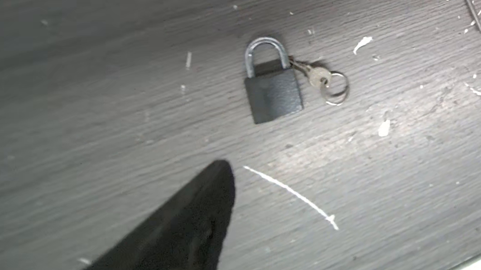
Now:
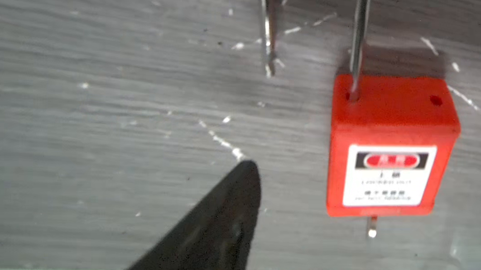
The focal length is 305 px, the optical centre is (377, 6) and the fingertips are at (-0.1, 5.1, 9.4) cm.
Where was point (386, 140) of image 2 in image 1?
out of view
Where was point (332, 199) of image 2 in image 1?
out of view
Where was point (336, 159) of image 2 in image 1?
out of view
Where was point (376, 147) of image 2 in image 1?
out of view
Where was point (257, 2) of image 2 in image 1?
[466, 6]
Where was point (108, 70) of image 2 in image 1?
[427, 72]
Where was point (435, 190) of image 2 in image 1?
out of view
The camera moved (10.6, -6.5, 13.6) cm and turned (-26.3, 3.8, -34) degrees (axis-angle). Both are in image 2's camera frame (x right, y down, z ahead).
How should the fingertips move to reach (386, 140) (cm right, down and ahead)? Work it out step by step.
Match in image 1: out of view, so can't triangulate
Depth by eye ≈ 8.9 cm
Right of the camera ≈ 0.3 cm
Down from the camera ≈ 3.7 cm
Offset = (right, down, depth) − fingertips = (0.3, 3.7, 8.9) − (-0.1, 5.1, 9.4) = (0.4, -1.4, -0.5) cm
Between the fingers? maybe
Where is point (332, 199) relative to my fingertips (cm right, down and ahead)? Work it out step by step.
Match in image 1: out of view, so can't triangulate
Depth by eye ≈ 10.2 cm
Right of the camera ≈ -1.5 cm
Down from the camera ≈ 6.1 cm
Offset = (right, down, depth) − fingertips = (-1.5, 6.1, 10.2) − (-0.1, 5.1, 9.4) = (-1.4, 1.0, 0.8) cm
Between the fingers? maybe
